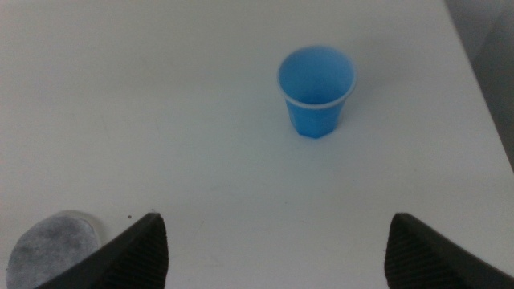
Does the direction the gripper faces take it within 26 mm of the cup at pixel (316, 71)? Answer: No
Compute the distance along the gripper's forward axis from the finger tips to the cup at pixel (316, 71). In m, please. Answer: Around 0.252 m to go.
